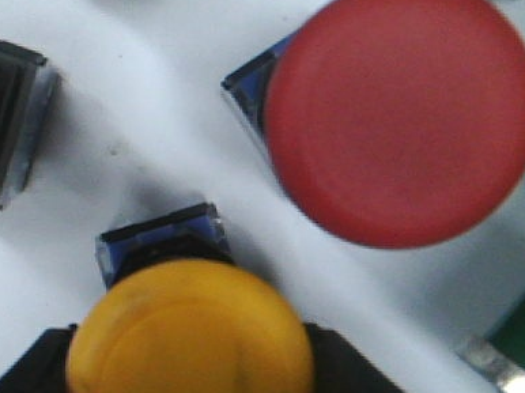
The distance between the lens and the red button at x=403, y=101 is 9.2 cm.
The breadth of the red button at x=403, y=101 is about 3.7 cm.
